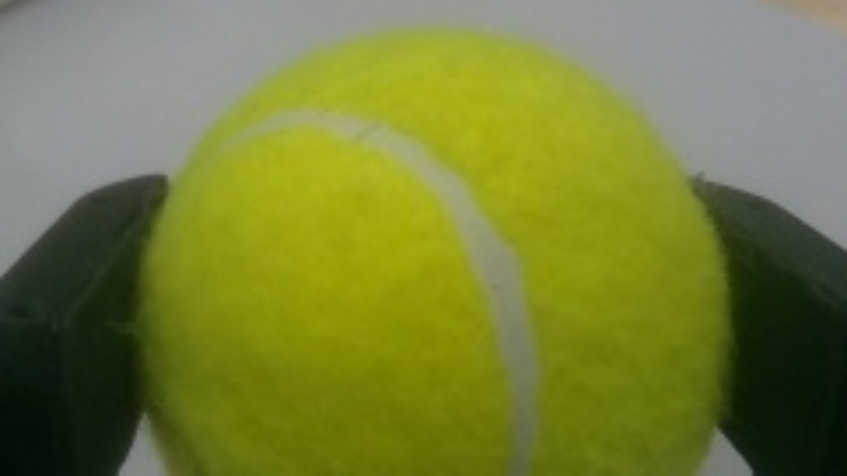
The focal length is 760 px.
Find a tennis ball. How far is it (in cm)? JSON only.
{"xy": [435, 320], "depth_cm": 6.6}
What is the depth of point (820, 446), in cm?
7.0
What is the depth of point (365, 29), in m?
0.30
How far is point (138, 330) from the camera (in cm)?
8.0
